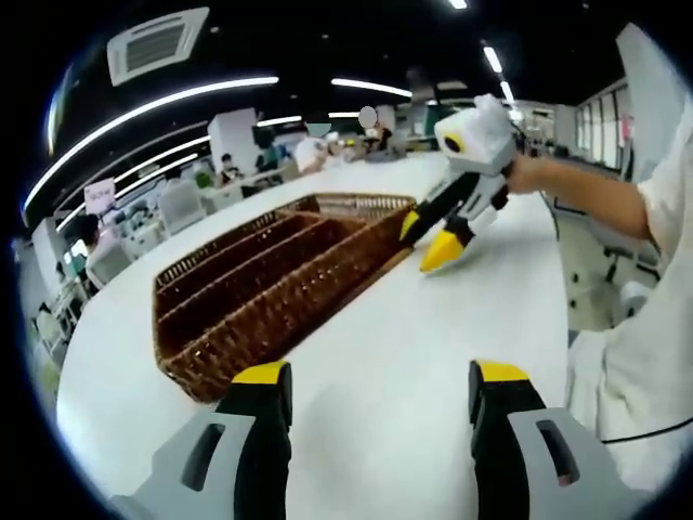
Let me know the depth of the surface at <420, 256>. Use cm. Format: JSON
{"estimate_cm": 27.5}

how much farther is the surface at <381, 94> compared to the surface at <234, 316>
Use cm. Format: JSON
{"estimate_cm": 329.1}

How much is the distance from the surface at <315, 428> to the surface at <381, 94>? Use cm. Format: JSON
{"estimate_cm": 470.7}

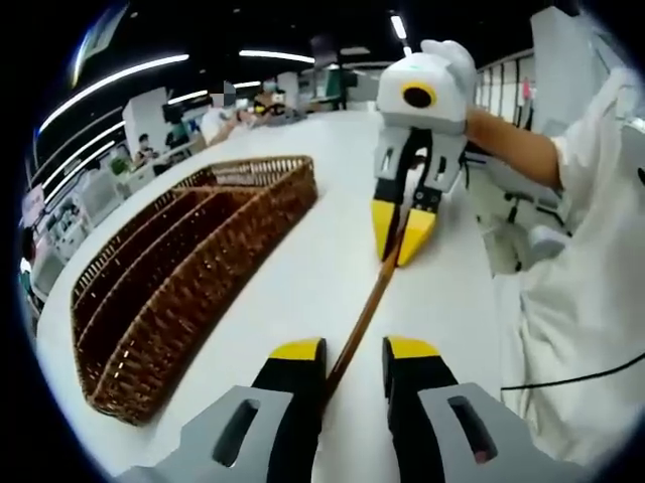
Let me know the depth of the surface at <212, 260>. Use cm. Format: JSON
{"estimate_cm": 14.1}

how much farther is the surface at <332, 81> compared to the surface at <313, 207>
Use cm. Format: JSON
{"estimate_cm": 101.1}

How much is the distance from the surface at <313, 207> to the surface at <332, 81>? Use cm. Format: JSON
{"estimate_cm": 159.2}

